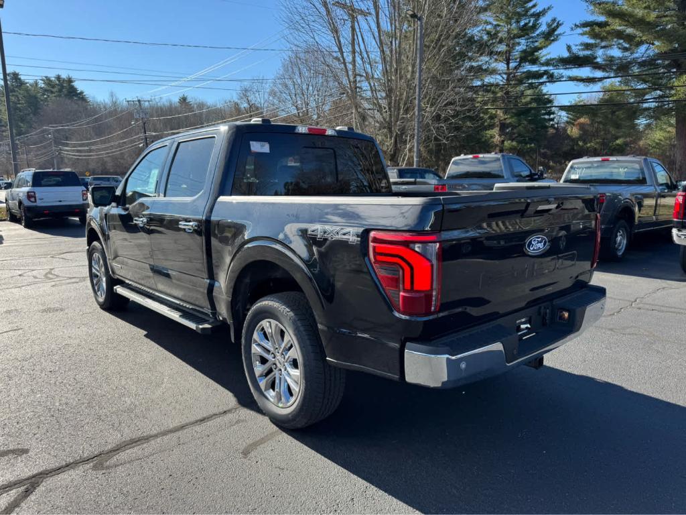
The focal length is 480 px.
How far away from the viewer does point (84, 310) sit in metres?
6.05

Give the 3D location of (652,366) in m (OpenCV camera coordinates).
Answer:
(2.71, 0.95, 4.17)

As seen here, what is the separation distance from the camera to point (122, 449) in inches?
116

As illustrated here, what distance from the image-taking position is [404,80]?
23109mm

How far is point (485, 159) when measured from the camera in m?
12.6

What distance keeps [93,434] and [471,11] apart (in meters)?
24.5

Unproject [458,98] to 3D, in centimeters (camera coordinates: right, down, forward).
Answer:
(632, -866, 2606)

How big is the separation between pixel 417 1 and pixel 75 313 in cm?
2114

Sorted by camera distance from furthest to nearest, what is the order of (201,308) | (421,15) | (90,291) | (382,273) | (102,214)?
(421,15) → (90,291) → (102,214) → (201,308) → (382,273)

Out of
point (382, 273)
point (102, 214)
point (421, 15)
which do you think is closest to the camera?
point (382, 273)

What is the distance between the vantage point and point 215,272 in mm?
3650

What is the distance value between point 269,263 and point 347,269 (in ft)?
2.70

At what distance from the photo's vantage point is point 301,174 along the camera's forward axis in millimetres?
4008

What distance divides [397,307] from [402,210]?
1.62ft

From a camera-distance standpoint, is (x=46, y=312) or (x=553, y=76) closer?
(x=46, y=312)

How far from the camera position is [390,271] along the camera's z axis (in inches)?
95.5

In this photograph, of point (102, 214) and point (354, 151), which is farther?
point (102, 214)

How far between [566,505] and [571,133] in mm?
56059

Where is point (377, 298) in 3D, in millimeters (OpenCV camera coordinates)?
(180, 215, 2482)

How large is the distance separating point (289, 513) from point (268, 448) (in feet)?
2.00

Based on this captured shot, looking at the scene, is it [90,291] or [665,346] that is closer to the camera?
[665,346]

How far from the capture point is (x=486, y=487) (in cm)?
257

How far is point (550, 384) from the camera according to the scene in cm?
384
